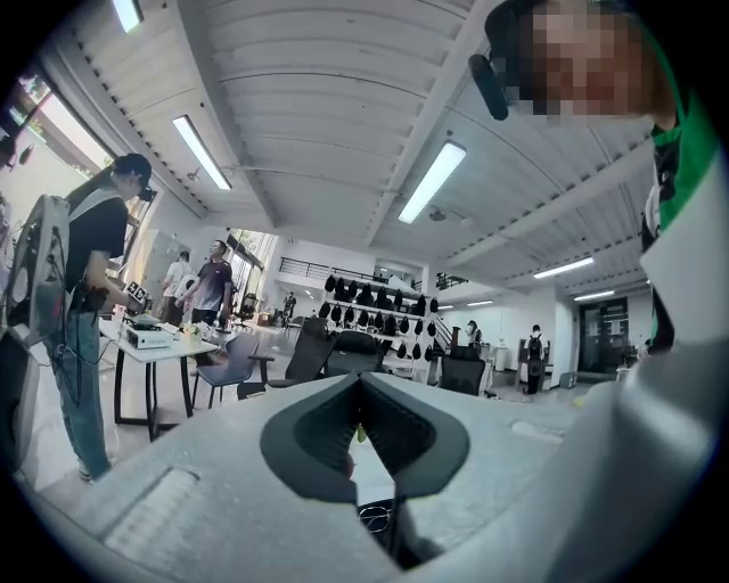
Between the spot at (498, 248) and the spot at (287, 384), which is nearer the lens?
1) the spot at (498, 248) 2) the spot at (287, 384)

2

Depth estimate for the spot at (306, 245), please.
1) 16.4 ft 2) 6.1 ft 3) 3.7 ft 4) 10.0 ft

1

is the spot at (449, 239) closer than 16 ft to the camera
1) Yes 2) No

1

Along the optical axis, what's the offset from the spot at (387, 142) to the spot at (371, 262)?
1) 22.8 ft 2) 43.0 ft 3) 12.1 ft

3

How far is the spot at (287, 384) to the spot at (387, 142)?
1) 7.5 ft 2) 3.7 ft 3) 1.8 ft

1

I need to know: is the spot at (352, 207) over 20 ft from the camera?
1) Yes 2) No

2

